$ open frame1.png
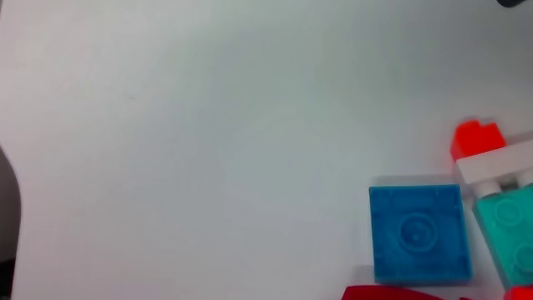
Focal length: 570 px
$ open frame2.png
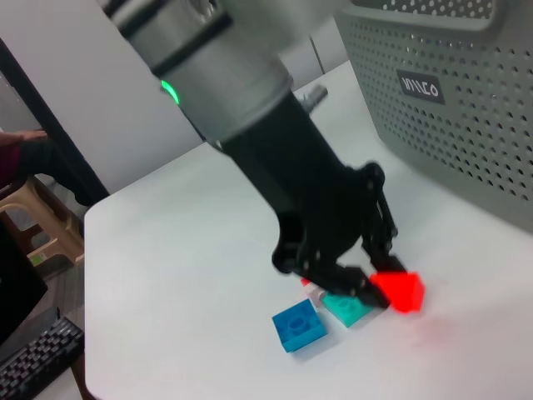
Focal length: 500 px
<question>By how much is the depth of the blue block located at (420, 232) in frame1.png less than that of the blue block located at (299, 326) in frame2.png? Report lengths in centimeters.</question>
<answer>16 cm</answer>
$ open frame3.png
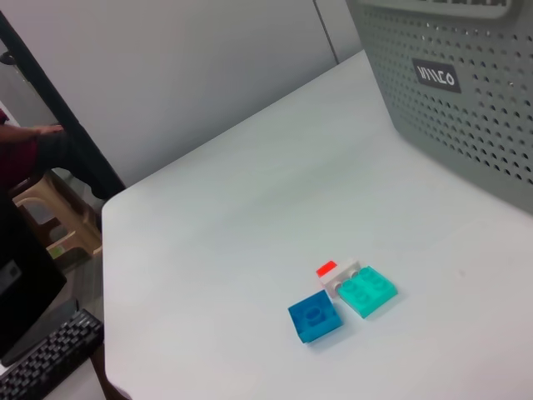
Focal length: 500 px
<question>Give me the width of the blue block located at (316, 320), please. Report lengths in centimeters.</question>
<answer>about 3 cm</answer>
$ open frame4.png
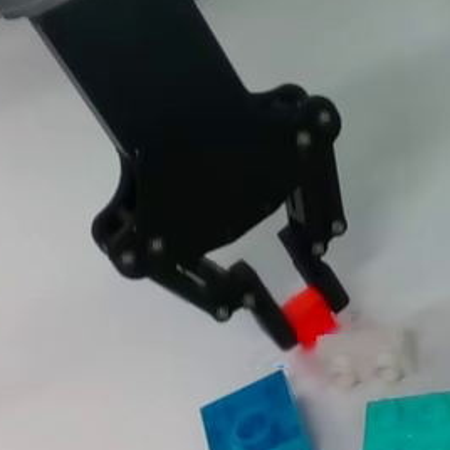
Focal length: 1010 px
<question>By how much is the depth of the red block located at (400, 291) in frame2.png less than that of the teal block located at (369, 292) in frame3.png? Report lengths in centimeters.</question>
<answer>5 cm</answer>
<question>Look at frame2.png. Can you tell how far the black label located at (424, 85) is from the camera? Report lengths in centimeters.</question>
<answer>about 37 cm</answer>
